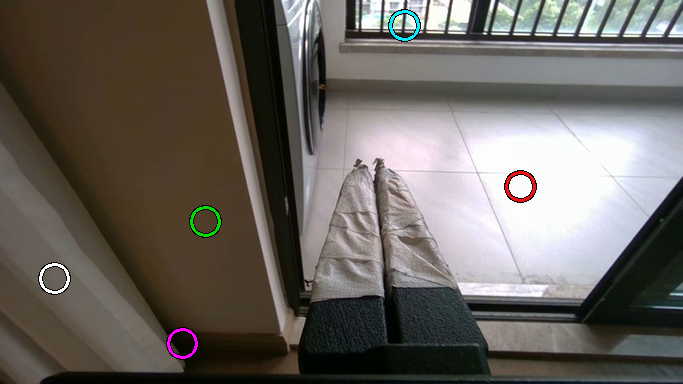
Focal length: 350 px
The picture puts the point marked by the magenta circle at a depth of 1.2 m.
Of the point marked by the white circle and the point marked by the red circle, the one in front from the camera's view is the point marked by the white circle.
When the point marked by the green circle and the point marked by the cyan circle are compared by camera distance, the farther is the point marked by the cyan circle.
